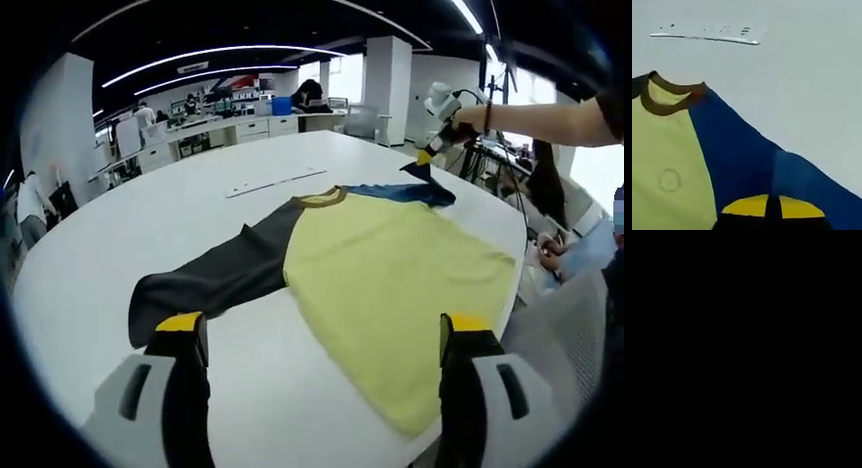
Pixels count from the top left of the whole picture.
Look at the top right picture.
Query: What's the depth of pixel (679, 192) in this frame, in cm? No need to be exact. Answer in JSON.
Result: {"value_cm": 21}
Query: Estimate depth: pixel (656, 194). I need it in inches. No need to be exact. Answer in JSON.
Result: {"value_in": 8}
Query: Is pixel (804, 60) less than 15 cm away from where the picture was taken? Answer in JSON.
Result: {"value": false}
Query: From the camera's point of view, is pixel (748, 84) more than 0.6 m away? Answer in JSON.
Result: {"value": false}
